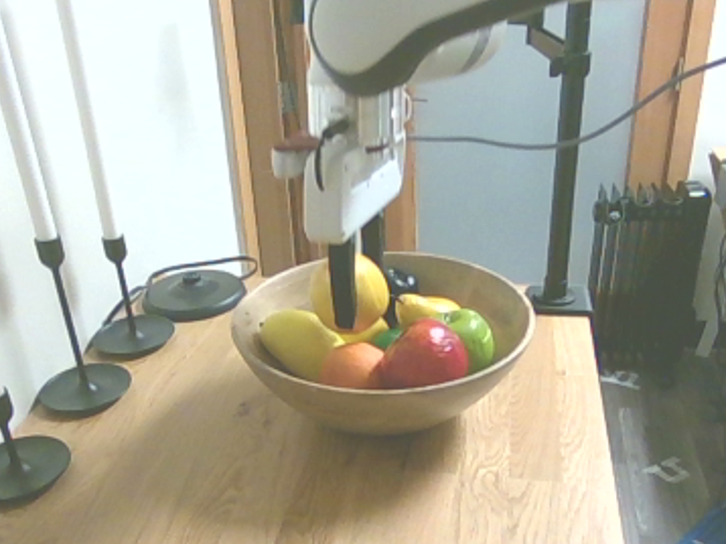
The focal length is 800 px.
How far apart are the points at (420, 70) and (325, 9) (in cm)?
8.0
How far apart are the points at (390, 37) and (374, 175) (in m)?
0.21
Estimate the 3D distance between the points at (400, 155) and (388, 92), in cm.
24.2
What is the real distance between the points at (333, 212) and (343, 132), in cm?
7.5
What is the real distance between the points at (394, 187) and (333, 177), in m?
0.16
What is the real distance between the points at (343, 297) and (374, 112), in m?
0.17
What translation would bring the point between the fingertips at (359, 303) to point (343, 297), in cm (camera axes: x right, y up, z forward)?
-1.8, 0.3, -4.7
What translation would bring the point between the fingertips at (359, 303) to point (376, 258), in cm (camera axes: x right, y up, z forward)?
1.7, 4.7, 0.9
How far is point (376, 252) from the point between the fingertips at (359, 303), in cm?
5.6
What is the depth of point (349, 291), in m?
0.77
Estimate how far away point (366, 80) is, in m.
0.57
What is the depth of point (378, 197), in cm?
77.1
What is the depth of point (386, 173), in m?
0.79
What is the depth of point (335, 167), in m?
0.67
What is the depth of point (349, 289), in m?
0.76
